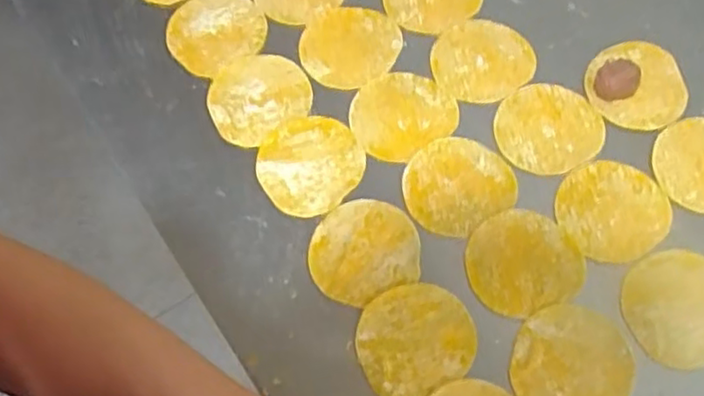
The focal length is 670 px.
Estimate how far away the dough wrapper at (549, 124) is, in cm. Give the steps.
Endpoints: (493, 130), (606, 130)
Physical size ≈ 9.0 cm
Apparent size = 606 - 493 = 113 px
Distance from the camera = focal length · physical size / apparent size = 670 · 9.0 / 113 = 53.4 cm
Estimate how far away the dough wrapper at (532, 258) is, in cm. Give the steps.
Endpoints: (464, 265), (585, 265)
Physical size ≈ 8.9 cm
Apparent size = 585 - 464 = 121 px
Distance from the camera = focal length · physical size / apparent size = 670 · 8.9 / 121 = 49.3 cm
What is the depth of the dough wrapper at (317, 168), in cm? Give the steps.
Endpoints: (266, 196), (353, 133)
Physical size ≈ 8.3 cm
Apparent size = √((353 - 266)² + (196 - 133)²) = 107 px
Distance from the camera = focal length · physical size / apparent size = 670 · 8.3 / 107 = 52.0 cm
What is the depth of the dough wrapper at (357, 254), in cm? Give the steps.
Endpoints: (307, 254), (420, 254)
Physical size ≈ 8.4 cm
Apparent size = 420 - 307 = 113 px
Distance from the camera = focal length · physical size / apparent size = 670 · 8.4 / 113 = 49.8 cm
